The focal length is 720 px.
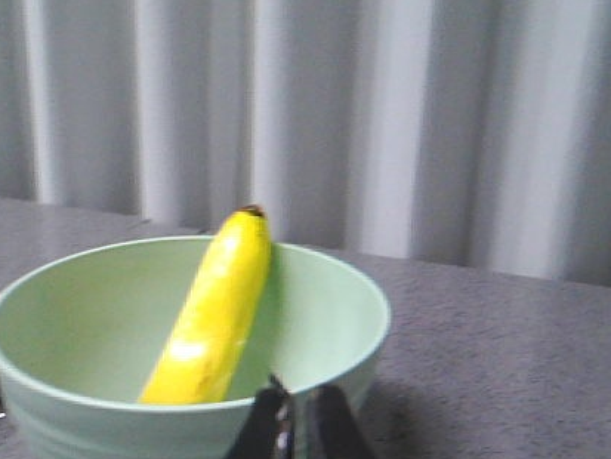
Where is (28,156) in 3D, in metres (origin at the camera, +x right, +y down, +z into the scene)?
(-0.336, -0.089, 0.880)

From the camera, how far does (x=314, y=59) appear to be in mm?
693

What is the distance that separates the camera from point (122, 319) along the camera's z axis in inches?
17.12

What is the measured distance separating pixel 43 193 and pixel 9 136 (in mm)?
90

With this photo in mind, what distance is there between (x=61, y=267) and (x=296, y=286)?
0.450ft

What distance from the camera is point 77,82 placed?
2.616 feet

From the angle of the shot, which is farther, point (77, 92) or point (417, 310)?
point (77, 92)

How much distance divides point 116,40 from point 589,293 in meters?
0.537

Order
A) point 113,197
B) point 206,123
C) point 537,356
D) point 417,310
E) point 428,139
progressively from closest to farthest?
point 537,356 → point 417,310 → point 428,139 → point 206,123 → point 113,197

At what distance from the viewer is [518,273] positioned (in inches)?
27.26

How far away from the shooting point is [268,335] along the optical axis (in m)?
0.447

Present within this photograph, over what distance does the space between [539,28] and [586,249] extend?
0.201 meters

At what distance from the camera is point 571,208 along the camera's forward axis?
0.647 metres

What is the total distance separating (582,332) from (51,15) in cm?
59.8

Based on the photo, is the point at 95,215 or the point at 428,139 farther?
the point at 95,215

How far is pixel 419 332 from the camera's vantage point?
560mm

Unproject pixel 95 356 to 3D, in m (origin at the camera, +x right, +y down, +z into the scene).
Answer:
(-0.122, 0.073, 0.419)

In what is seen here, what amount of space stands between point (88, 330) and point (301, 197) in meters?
0.357

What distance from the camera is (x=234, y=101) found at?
29.32 inches

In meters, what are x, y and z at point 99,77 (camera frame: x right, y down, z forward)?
(-0.225, -0.166, 0.794)

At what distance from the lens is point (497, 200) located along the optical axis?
69.4cm

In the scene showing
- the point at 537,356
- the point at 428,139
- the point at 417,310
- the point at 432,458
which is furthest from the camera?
the point at 428,139

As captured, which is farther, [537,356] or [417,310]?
[417,310]
